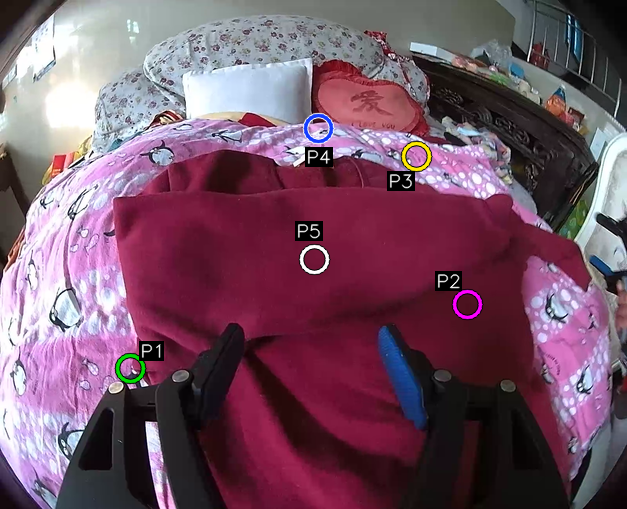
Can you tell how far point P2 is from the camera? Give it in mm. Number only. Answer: 181
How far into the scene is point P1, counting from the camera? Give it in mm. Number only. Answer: 144
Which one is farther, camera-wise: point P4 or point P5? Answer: point P4
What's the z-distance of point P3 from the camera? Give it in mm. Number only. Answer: 375
